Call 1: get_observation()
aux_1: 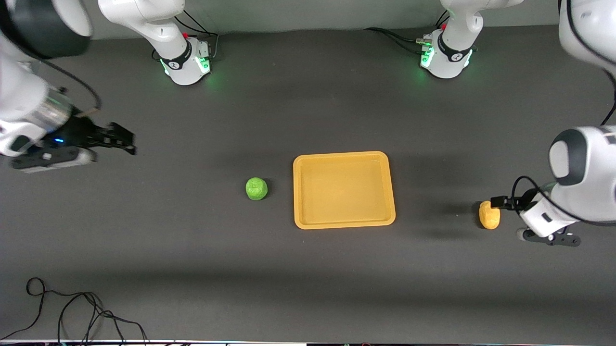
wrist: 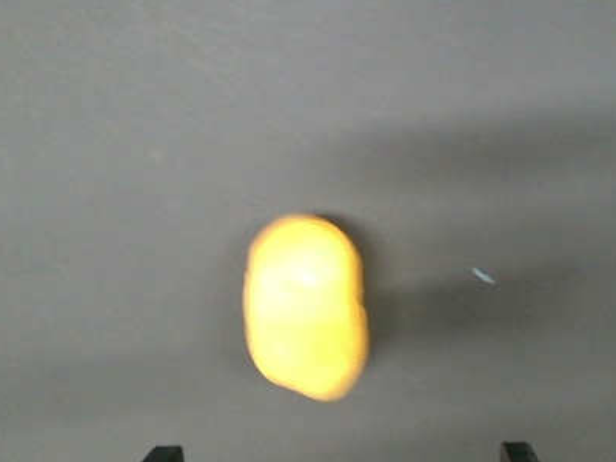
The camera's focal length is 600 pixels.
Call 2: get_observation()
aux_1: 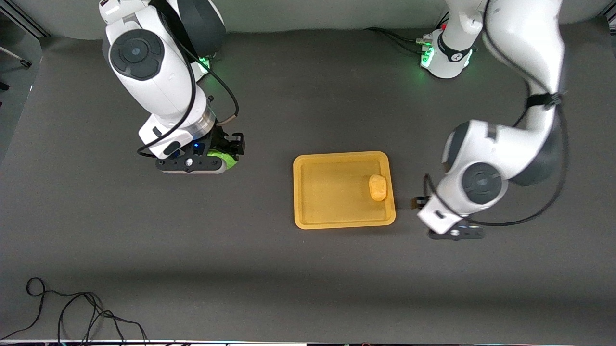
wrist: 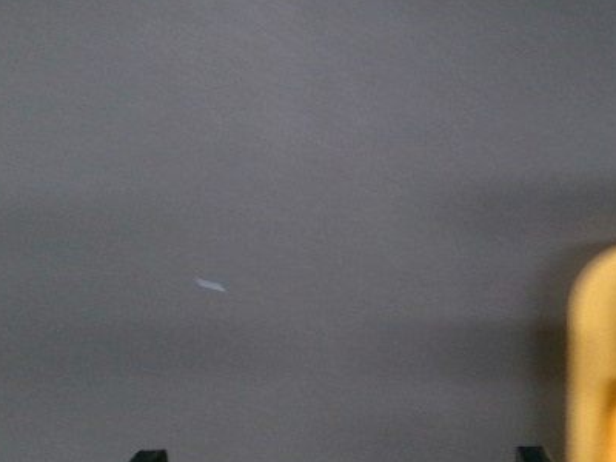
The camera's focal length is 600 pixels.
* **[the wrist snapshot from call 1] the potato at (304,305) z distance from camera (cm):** 27.5
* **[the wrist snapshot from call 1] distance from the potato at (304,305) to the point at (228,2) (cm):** 14.6
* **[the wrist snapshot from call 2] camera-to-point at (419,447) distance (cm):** 36.3
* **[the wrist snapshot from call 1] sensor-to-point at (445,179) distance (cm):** 30.0
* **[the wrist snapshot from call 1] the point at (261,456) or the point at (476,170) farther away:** point at (261,456)
